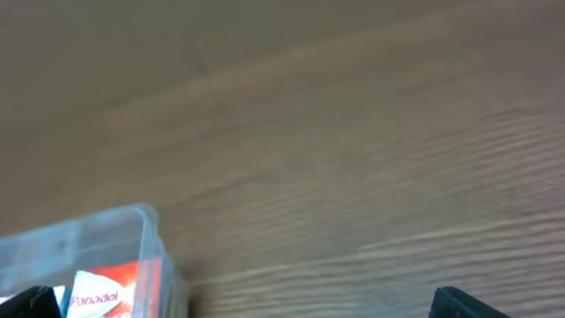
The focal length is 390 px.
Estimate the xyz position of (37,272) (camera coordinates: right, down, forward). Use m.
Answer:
(-0.217, 0.101, 0.320)

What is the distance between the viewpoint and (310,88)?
52.1 cm

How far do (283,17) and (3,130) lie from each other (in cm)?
51.9

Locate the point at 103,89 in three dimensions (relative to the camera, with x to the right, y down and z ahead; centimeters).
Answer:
(-29.1, -11.3, 60.8)

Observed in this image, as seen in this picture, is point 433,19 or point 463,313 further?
point 433,19

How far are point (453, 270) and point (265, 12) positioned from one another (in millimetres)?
418

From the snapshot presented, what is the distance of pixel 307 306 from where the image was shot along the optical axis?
1.010 ft

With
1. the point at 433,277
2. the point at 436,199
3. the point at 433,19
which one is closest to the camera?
the point at 433,277

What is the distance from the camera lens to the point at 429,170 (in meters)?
0.38

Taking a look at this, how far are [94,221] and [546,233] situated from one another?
0.34 m

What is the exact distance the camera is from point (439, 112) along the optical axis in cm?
43.4

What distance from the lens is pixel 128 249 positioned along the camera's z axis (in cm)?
31.4

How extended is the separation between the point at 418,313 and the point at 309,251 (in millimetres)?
97

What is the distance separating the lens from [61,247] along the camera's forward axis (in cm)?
30.1

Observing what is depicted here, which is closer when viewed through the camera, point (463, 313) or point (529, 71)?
point (463, 313)

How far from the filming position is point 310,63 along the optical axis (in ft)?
1.86

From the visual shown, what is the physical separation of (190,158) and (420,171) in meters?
0.26

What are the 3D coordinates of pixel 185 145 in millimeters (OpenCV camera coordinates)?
(-126, -18, 495)

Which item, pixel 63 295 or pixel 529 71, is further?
pixel 529 71

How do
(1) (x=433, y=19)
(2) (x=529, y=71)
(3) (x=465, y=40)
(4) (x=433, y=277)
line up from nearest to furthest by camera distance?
(4) (x=433, y=277) → (2) (x=529, y=71) → (3) (x=465, y=40) → (1) (x=433, y=19)

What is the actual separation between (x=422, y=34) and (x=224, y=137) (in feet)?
0.99

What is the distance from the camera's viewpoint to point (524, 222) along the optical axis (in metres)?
0.32

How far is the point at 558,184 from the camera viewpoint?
34.2 centimetres
